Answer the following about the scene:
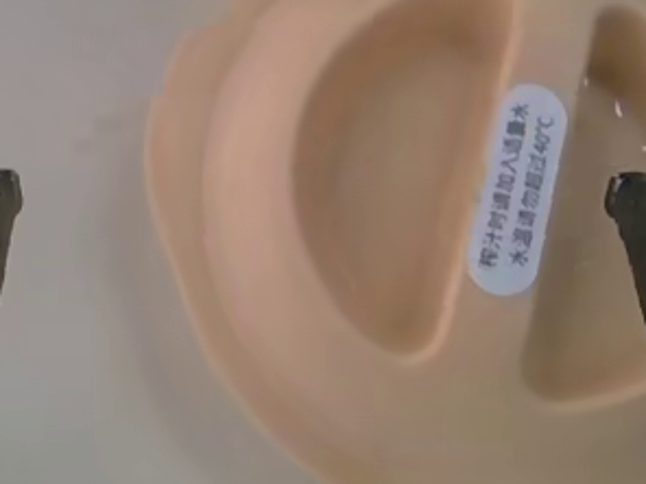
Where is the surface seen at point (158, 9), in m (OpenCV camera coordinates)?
(-0.038, -0.053, 0.191)

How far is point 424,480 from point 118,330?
0.219ft

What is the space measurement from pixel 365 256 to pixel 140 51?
7.1 centimetres

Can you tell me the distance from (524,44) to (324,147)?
42 mm

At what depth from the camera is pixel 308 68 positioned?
164mm

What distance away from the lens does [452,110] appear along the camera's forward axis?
0.553 feet

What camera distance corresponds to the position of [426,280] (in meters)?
0.158

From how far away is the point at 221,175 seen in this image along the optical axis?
0.159 meters

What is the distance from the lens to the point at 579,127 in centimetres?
17.0

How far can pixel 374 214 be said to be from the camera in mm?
164

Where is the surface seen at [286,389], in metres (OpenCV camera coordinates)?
(-0.007, 0.025, 0.152)

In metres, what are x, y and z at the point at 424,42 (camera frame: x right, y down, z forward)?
(0.020, -0.040, 0.171)

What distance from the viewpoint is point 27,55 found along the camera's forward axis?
0.620ft

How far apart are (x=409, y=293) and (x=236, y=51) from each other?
0.186 feet

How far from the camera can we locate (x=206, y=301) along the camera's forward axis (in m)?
0.156

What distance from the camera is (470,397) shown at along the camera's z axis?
15.0cm

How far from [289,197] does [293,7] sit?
0.039 metres
